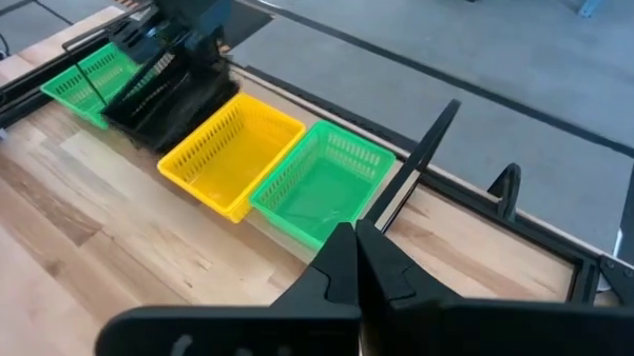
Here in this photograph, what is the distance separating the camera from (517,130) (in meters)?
1.74

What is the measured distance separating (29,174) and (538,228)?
75.2 centimetres

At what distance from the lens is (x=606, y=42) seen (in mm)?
2189

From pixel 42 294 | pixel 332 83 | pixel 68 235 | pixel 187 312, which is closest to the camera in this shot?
pixel 187 312

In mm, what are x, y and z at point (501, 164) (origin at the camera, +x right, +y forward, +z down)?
(871, 1610, -63)

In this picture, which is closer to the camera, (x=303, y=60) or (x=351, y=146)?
(x=351, y=146)

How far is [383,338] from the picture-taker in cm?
7.0

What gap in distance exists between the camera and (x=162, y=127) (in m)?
0.49

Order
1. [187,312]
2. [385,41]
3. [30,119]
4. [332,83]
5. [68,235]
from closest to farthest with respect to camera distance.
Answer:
1. [187,312]
2. [68,235]
3. [30,119]
4. [332,83]
5. [385,41]

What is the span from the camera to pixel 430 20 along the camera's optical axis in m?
2.31

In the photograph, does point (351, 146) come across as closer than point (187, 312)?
No

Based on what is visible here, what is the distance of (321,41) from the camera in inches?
84.56

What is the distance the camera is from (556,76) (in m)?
1.99

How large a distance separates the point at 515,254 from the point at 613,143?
175.7cm

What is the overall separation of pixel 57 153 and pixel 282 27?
194.7 cm

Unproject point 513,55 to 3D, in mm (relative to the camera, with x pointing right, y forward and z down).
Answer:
(1215, 2104, -762)

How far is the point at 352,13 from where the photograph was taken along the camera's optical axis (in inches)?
92.49

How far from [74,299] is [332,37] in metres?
2.09

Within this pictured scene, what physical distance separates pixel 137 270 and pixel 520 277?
0.49m

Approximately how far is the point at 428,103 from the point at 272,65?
912 mm

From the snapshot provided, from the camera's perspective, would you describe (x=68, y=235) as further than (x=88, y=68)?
No

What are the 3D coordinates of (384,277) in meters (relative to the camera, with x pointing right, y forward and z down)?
(0.014, 0.069, 0.020)

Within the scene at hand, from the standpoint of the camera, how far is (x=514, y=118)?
1.79m
